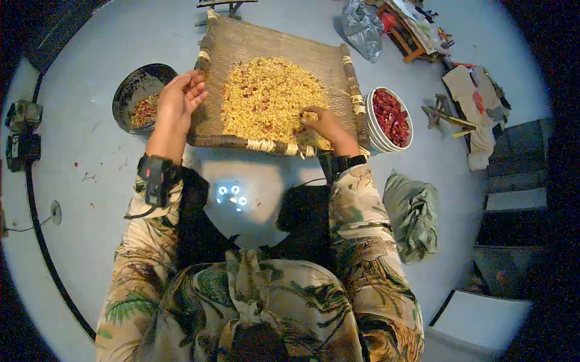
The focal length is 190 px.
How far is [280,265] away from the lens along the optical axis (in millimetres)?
267

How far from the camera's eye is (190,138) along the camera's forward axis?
42.7 centimetres

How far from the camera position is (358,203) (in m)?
0.333

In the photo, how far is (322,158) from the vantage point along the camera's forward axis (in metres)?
0.426

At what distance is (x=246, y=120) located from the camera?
0.532 m

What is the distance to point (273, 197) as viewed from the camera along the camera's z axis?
0.835m

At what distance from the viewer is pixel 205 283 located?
20.4 centimetres

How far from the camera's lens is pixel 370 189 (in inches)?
13.23

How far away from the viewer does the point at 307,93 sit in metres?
0.580
